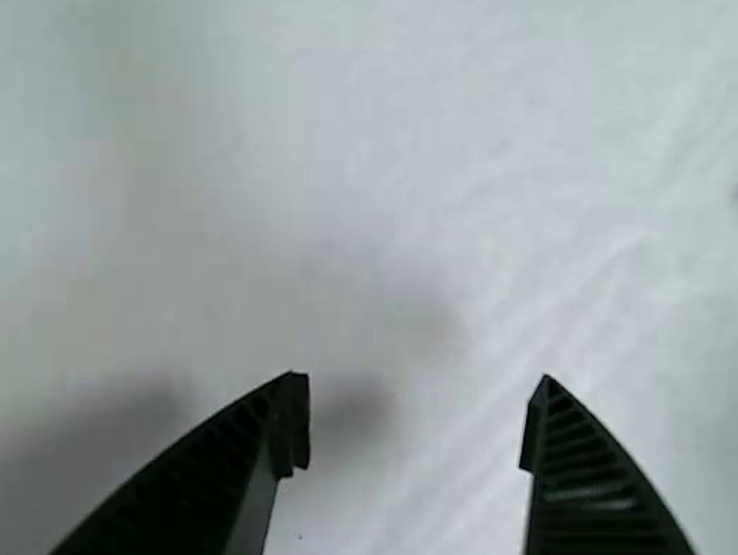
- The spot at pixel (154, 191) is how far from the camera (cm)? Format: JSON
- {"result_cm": 16.1}
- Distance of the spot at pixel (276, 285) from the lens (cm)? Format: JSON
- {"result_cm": 15.6}
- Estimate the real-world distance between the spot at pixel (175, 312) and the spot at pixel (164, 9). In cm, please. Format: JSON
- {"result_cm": 8.5}
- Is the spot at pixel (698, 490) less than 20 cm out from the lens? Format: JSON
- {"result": true}
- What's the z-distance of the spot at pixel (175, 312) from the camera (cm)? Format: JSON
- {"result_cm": 15.2}
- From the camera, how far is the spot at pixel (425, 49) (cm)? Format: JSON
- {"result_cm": 17.8}
